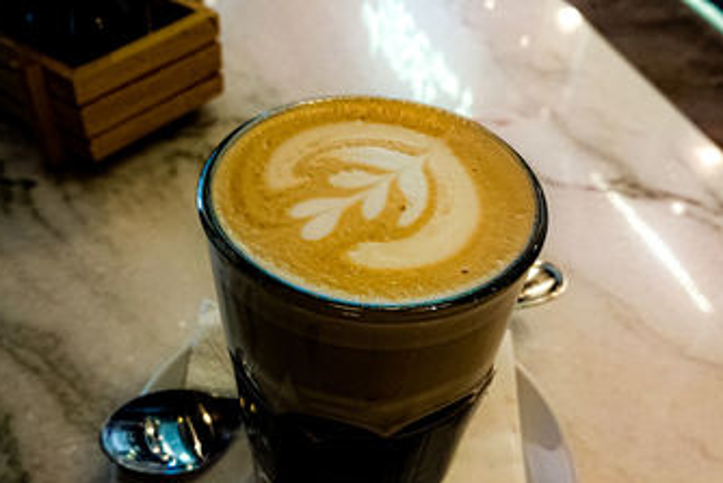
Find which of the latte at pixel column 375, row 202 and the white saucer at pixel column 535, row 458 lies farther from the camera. The white saucer is further away.
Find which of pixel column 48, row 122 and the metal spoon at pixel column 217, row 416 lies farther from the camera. Pixel column 48, row 122 is further away.
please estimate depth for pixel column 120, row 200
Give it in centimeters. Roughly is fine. Approximately 36 centimeters.
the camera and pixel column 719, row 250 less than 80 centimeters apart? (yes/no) Yes.
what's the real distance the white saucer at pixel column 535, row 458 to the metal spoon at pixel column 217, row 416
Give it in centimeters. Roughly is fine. Close to 10 centimeters.
